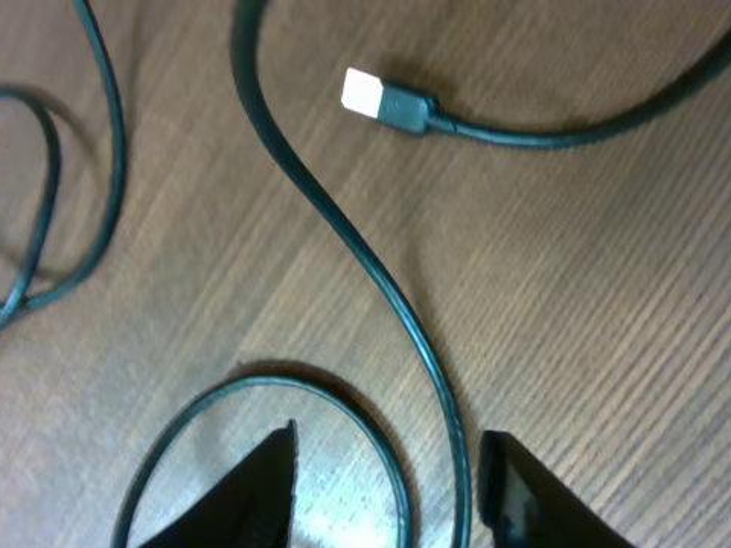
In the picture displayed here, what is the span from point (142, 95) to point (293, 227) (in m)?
0.103

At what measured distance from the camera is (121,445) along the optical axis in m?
0.229

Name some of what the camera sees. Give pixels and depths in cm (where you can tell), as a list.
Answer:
- silvery-tipped plug [364,93]: 17.6 cm
- cable strand [450,411]

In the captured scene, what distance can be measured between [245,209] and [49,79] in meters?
0.140

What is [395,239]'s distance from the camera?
179 mm

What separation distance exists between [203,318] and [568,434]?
14.9 centimetres

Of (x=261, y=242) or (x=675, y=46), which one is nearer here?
(x=675, y=46)

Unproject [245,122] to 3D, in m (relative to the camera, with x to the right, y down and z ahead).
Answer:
(-0.049, -0.063, 0.207)

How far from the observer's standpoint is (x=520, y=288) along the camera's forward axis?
0.160 m

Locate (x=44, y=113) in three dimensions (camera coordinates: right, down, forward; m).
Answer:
(-0.157, -0.079, 0.249)

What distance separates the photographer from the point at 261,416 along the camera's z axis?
199 mm

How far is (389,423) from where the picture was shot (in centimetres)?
17.7

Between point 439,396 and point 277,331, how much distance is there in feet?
0.229

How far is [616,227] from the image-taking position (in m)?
0.149

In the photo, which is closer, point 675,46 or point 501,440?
point 501,440

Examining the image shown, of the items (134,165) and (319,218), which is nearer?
(319,218)

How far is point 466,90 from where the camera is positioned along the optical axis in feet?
0.556

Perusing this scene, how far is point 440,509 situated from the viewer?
0.168 meters
